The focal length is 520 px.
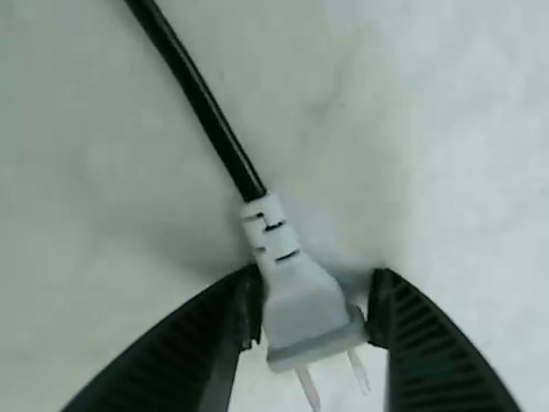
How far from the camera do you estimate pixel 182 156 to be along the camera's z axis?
0.351ft

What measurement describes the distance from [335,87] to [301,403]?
3.11 inches

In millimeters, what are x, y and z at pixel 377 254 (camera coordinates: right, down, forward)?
(23, 11, 114)

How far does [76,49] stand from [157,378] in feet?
0.205

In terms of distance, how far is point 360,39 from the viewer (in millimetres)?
97

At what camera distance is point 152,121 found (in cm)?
10.4

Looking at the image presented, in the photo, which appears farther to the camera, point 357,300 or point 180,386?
point 357,300

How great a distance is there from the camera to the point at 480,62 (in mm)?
98

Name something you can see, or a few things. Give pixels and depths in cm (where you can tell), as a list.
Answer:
- black cord [182,77]
- white two-prong plug [302,318]: 11.5 cm

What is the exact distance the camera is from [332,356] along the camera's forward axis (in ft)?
0.376

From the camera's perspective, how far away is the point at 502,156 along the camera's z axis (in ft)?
0.345

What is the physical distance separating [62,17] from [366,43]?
0.056 m

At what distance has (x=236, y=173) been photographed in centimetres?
10.7

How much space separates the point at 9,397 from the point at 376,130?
0.366ft

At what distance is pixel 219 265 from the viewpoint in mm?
117

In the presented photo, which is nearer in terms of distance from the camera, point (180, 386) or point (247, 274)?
point (180, 386)

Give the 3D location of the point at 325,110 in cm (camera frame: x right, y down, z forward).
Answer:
(1.0, -1.9, 10.3)
